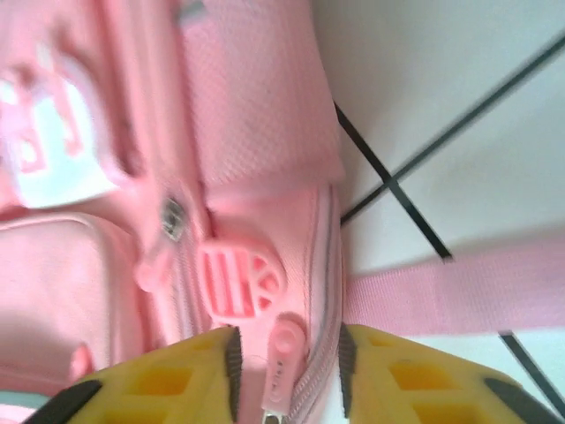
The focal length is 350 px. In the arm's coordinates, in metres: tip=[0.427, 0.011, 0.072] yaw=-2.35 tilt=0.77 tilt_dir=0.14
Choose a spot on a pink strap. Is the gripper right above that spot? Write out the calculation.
Pink strap: at (450, 288)
Where the gripper would land: (380, 295)
Gap right in the image ≈ 0.026 m
Gap up in the image ≈ 0.006 m
Image right, in the arm's axes = (cos(yaw), sin(yaw)) = (cos(-2.35), sin(-2.35)) = (-0.703, -0.711)
Image up, in the arm's axes = (-sin(yaw), cos(yaw)) = (0.711, -0.703)
Move = gap right * image right + gap up * image up = 0.026 * (-0.703, -0.711) + 0.006 * (0.711, -0.703) = (-0.014, -0.023) m
New position = tip + move = (0.427, 0.011) + (-0.014, -0.023) = (0.413, -0.012) m
Length of the move = sqrt((-0.014)^2 + (-0.023)^2) = 0.027 m
Lined up (within 0.02 m)? 0.027 >= 0.02, so no
